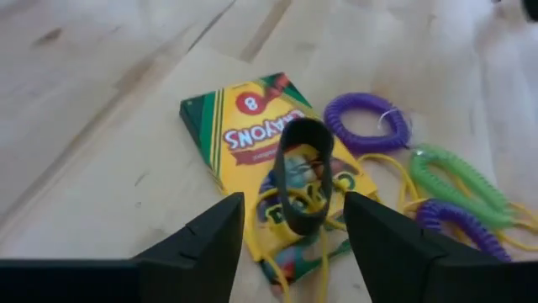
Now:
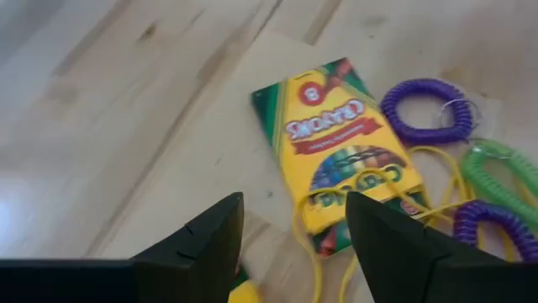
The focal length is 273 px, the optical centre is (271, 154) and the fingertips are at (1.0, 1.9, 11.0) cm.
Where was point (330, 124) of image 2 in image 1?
[273, 134]
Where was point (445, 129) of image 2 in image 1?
[388, 136]
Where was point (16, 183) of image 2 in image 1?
out of view
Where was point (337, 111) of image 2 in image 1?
[279, 120]
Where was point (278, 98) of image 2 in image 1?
[215, 107]
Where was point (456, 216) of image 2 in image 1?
[418, 216]
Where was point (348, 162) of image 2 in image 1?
[298, 172]
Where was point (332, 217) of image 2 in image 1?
[285, 237]
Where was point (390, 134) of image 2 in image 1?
[337, 142]
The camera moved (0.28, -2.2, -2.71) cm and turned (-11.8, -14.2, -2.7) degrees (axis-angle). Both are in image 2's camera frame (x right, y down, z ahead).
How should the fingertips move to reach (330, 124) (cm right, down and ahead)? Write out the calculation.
Same point in image 1: (273, 134)
Lens distortion: small
Corrected for the turn = (273, 134) rotated by (11.8, 14.2, 2.7) degrees = (346, 76)
Parallax in y = 76 - 124 = -48 px
Pixels from centre = 76 - 154 = -78 px
Depth = (focal length * move down - pixels from centre * move ahead) / parallax = (273 * (-2.2) - (-78) * (-2.71)) / (-48) = (-600.6 - 211.38) / (-48) = -811.98 / (-48) = 16.9 cm
Right of the camera = (x - centre x) * depth / focal length = (330 - 271) * 16.9 / 273 = 3.7 cm
Down from the camera = (y - centre y) * depth / focal length = (124 - 154) * 16.9 / 273 = -1.9 cm
Offset = (right, down, depth) - fingertips = (3.7, -1.9, 16.9) - (1.0, 1.9, 11.0) = (2.7, -3.8, 5.9) cm
Is that point where the fingertips would close? no
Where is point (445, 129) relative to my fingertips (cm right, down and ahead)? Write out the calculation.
Same point in image 1: (388, 136)
Lens distortion: small
Corrected for the turn = (388, 136) rotated by (11.8, 14.2, 2.7) degrees = (489, 78)
Parallax in y = 78 - 129 = -51 px
Pixels from centre = 78 - 154 = -76 px
Depth = (focal length * move down - pixels from centre * move ahead) / parallax = (273 * (-2.2) - (-76) * (-2.71)) / (-51) = (-600.6 - 205.96) / (-51) = -806.56 / (-51) = 15.8 cm
Right of the camera = (x - centre x) * depth / focal length = (445 - 271) * 15.8 / 273 = 10.1 cm
Down from the camera = (y - centre y) * depth / focal length = (129 - 154) * 15.8 / 273 = -1.4 cm
Offset = (right, down, depth) - fingertips = (10.1, -1.4, 15.8) - (1.0, 1.9, 11.0) = (9.1, -3.3, 4.8) cm
Is that point where the fingertips would close? no
